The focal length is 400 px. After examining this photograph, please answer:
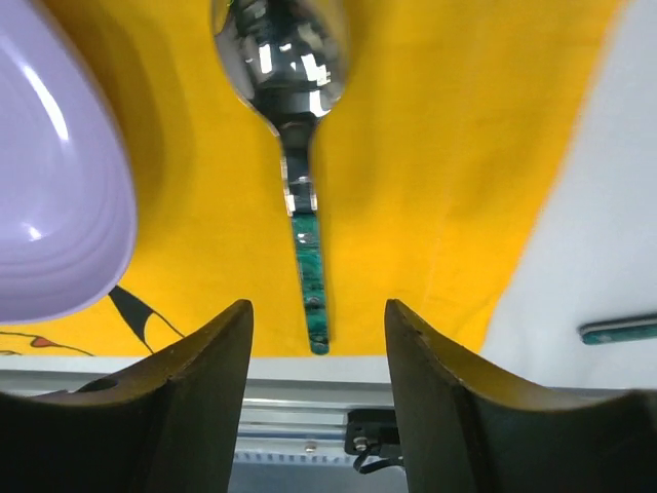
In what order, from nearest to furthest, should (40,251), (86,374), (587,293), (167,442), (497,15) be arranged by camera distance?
(167,442)
(497,15)
(40,251)
(587,293)
(86,374)

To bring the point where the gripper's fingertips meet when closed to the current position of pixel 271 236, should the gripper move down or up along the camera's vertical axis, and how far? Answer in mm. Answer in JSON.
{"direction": "up", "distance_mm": 26}

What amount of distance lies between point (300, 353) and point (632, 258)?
192 mm

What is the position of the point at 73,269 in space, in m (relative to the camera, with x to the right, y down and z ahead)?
(-0.121, 0.009, 0.190)

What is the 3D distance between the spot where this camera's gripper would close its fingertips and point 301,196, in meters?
0.045

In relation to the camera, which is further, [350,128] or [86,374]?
[86,374]

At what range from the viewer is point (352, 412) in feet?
1.054

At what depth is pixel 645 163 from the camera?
0.161 m

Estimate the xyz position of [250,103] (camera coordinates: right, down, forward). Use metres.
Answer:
(-0.026, -0.049, 0.134)

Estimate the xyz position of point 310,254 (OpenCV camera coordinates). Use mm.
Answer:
(-8, 2, 187)

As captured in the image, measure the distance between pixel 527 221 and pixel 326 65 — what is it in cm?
11.5

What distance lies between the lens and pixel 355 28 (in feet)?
0.414

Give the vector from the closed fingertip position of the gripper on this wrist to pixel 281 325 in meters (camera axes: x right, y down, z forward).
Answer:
(-0.024, 0.024, 0.090)

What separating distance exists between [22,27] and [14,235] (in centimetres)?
10.2

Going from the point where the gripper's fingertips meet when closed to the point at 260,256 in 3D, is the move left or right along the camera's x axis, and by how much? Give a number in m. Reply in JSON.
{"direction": "left", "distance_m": 0.030}

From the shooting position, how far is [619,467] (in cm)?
3.7

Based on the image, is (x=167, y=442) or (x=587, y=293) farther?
(x=587, y=293)

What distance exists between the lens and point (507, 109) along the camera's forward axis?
14.4 centimetres

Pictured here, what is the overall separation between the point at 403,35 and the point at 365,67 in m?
0.015

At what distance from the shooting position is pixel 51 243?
183mm

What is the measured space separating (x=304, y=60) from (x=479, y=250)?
0.402ft

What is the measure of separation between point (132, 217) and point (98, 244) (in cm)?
3.4

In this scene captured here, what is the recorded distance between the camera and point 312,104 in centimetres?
13.3

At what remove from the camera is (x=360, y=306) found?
0.226m

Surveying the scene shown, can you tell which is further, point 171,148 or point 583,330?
point 583,330

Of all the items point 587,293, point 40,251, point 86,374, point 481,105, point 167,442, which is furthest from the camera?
point 86,374

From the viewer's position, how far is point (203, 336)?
10.3cm
